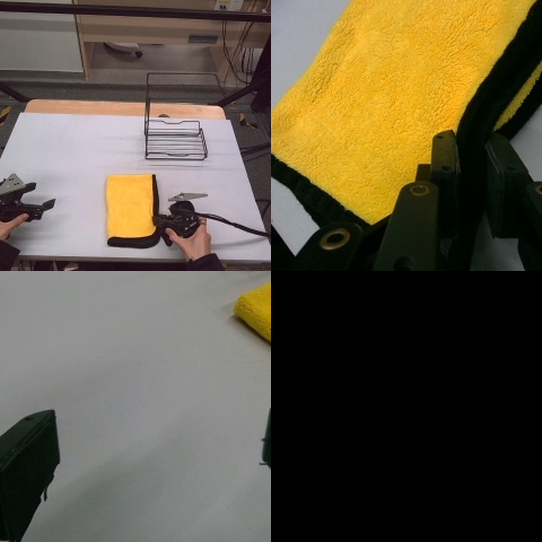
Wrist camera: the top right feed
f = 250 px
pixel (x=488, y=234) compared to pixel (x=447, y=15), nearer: Pixel (x=488, y=234)
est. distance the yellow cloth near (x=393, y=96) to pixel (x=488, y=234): 8.8 centimetres
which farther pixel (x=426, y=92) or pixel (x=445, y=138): Pixel (x=426, y=92)
